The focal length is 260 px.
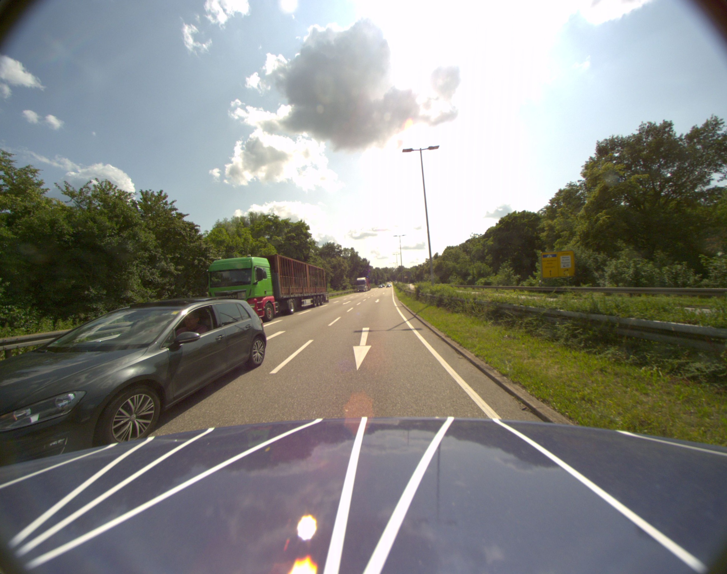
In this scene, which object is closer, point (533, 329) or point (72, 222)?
point (533, 329)

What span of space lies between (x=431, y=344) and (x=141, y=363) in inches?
240

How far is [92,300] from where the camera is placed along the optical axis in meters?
11.4

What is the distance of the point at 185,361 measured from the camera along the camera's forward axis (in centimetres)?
340

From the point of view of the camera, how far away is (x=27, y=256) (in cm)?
965

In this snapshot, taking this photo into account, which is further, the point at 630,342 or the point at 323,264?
the point at 323,264

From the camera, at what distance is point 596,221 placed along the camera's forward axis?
23.7 m

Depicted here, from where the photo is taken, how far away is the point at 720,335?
2.96 metres

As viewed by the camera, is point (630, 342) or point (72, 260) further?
point (72, 260)

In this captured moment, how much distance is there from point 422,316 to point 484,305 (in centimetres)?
355

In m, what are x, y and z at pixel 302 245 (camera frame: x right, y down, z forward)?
(-11.06, -7.84, 45.29)

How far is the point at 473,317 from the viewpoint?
364 inches

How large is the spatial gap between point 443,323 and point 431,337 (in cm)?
178

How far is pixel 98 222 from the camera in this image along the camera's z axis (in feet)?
36.3

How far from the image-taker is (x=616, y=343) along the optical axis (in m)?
4.15

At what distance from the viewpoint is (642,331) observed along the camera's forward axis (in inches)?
147

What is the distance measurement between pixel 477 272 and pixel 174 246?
47729 millimetres

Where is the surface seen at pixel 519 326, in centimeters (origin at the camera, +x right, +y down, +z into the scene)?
(394, 94, 652)

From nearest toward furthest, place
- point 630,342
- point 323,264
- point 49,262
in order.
point 630,342 < point 49,262 < point 323,264

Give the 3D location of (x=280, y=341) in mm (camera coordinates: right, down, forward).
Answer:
(-2798, 1706, 8416)

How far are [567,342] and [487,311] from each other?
340 cm

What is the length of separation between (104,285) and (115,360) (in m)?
13.8

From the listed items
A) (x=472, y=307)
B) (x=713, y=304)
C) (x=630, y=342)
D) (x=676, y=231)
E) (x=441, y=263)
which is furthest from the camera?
(x=441, y=263)
